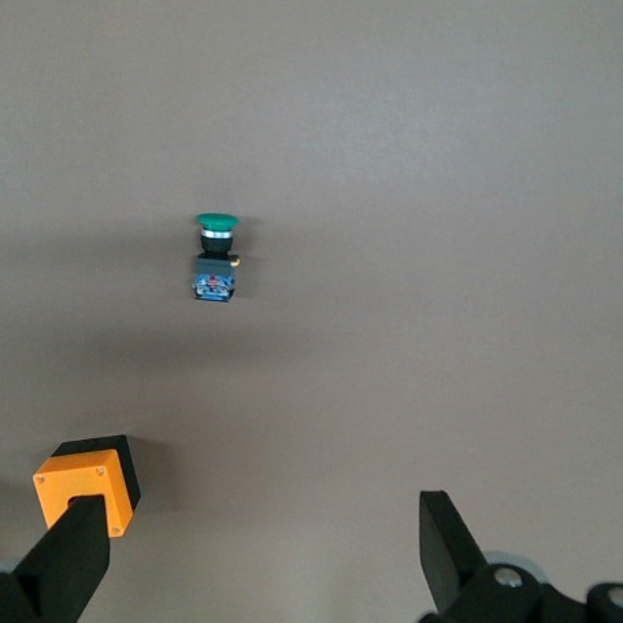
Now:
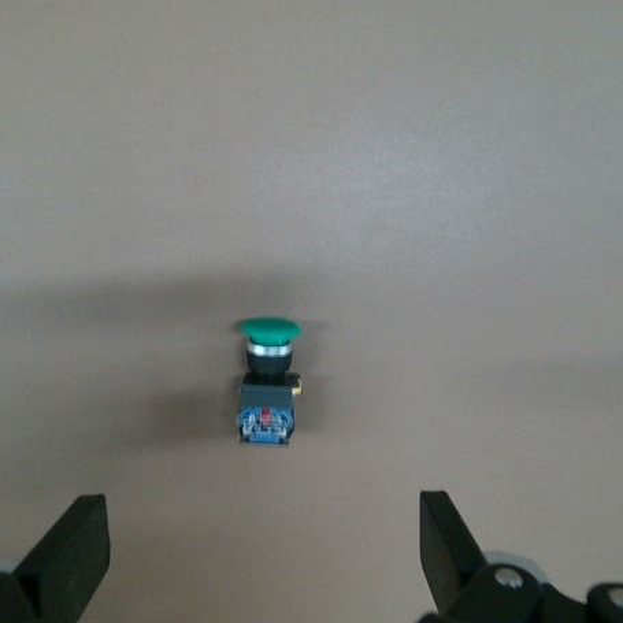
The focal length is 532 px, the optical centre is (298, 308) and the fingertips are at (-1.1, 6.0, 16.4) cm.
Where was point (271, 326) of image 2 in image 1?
[218, 218]
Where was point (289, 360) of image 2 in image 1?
[230, 242]
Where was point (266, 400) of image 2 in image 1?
[213, 270]
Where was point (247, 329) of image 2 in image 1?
[202, 219]
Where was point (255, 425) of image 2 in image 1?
[205, 287]
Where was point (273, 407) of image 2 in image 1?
[217, 275]
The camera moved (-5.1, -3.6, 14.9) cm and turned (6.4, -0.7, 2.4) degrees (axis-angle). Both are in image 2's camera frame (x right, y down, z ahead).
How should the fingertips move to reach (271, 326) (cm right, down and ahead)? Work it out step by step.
Match in image 1: (218, 218)
Lens distortion: small
Corrected for the turn = (218, 218) rotated by (-6.4, 0.7, -2.4) degrees = (223, 282)
Parallax in x = 223 − 271 = -48 px
Pixels from centre = 223 − 298 = -75 px
Depth = (focal length × move right − pixels from centre × move ahead) / parallax = (532 × (-5.1) − (-75) × 14.9) / (-48) = (-2713.2 − (-1117.5)) / (-48) = -1595.7 / (-48) = 33.2 cm
Right of the camera = (x − centre x) × depth / focal length = (271 − 298) × 33.2 / 532 = -1.7 cm
Down from the camera = (y − centre y) × depth / focal length = (326 − 308) × 33.2 / 532 = 1.1 cm
From the fingertips = (right, down, depth) − fingertips = (-1.7, 1.1, 33.2) − (-1.1, 6.0, 16.4) = (-0.6, -4.9, 16.8) cm
Would the fingertips close on that exact spot? no
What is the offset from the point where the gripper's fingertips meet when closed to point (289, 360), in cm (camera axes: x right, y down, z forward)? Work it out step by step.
Match in image 1: (230, 242)
Lens distortion: small
Corrected for the turn = (230, 242) rotated by (-6.4, 0.7, -2.4) degrees = (236, 305)
Parallax in y = 305 − 360 = -55 px
Pixels from centre = 305 − 308 = -3 px
Depth = (focal length × move down − pixels from centre × move ahead) / parallax = (532 × (-3.6) − (-3) × 14.9) / (-55) = (-1915.2 − (-44.7)) / (-55) = -1870.5 / (-55) = 34.0 cm
Right of the camera = (x − centre x) × depth / focal length = (289 − 298) × 34.0 / 532 = -0.6 cm
Down from the camera = (y − centre y) × depth / focal length = (360 − 308) × 34.0 / 532 = 3.3 cm
From the fingertips = (right, down, depth) − fingertips = (-0.6, 3.3, 34.0) − (-1.1, 6.0, 16.4) = (0.5, -2.7, 17.6) cm
Would the fingertips close on that exact spot? no
